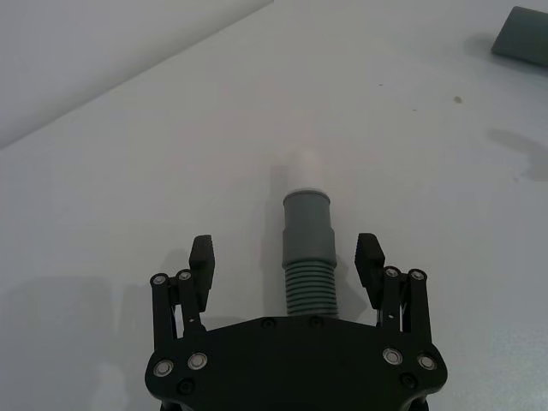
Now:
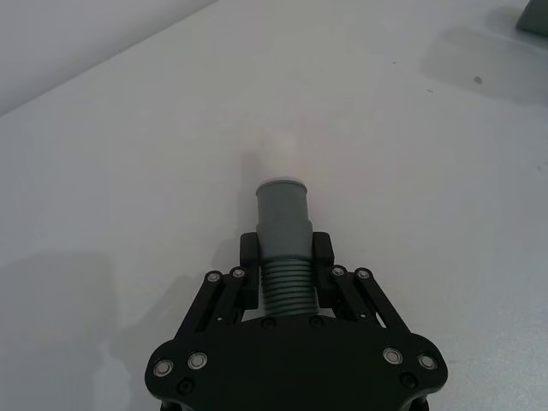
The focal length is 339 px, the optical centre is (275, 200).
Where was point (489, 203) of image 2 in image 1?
[470, 211]
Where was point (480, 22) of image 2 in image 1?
[459, 48]
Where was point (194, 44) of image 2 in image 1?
[198, 72]
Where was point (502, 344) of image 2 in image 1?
[483, 341]
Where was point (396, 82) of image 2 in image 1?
[382, 103]
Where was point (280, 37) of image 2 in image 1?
[276, 64]
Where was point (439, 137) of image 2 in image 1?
[423, 152]
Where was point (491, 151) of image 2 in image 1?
[471, 164]
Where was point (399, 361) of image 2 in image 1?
on the gripper
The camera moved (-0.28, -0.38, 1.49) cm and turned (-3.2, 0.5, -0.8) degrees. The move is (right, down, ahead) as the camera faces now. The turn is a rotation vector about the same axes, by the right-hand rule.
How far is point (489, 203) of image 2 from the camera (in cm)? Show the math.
Same point in image 1: (470, 211)
Lens distortion: small
Corrected for the turn = (470, 211) rotated by (3.2, -0.5, 0.8) degrees = (466, 195)
Disparity in x = 466 - 489 = -23 px
Pixels from centre = 466 - 275 = 191 px
Depth = (focal length · move right - pixels from centre · move ahead) / disparity = (339 · (-0.28) - 191 · 1.49) / (-23) = (-94.92 - 284.59) / (-23) = -379.51 / (-23) = 16.5 cm
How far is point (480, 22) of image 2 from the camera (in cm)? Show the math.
Same point in image 1: (459, 48)
Lens distortion: small
Corrected for the turn = (459, 48) rotated by (3.2, -0.5, 0.8) degrees = (462, 28)
Disparity in x = 462 - 480 = -18 px
Pixels from centre = 462 - 275 = 187 px
Depth = (focal length · move right - pixels from centre · move ahead) / disparity = (339 · (-0.28) - 187 · 1.49) / (-18) = (-94.92 - 278.63) / (-18) = -373.55 / (-18) = 20.8 cm
